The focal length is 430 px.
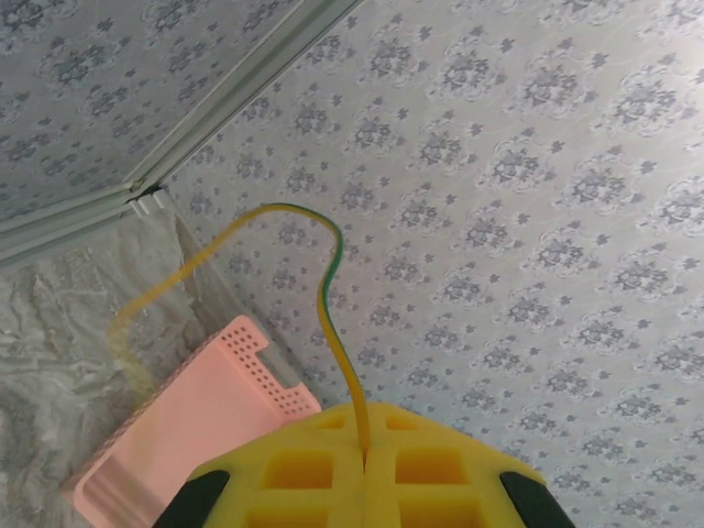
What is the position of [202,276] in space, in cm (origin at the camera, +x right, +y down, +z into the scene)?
(-25.0, 1.9, 69.9)

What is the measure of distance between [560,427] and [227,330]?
0.50m

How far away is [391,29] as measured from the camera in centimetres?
47.0

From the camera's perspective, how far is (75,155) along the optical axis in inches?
19.33

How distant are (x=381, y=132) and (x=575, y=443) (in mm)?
508

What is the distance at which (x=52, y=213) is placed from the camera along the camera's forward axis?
0.58 meters

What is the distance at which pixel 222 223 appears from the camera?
700 mm

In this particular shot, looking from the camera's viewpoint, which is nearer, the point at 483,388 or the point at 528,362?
the point at 528,362

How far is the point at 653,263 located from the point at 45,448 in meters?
0.69

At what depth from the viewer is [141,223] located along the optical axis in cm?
64.6

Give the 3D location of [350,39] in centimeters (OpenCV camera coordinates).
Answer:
(-0.8, -25.9, 49.3)

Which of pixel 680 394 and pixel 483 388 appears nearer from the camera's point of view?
pixel 680 394

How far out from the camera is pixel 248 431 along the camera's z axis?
658 millimetres

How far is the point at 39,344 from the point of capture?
0.49 meters

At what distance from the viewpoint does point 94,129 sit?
45.6 centimetres

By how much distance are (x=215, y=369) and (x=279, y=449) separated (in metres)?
0.63

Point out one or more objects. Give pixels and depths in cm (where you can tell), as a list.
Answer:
- pink basket [187, 440]: 58.4 cm
- yellow cable [322, 305]

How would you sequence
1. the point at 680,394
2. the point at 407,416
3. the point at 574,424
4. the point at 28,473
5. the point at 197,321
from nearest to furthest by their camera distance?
1. the point at 407,416
2. the point at 28,473
3. the point at 680,394
4. the point at 574,424
5. the point at 197,321
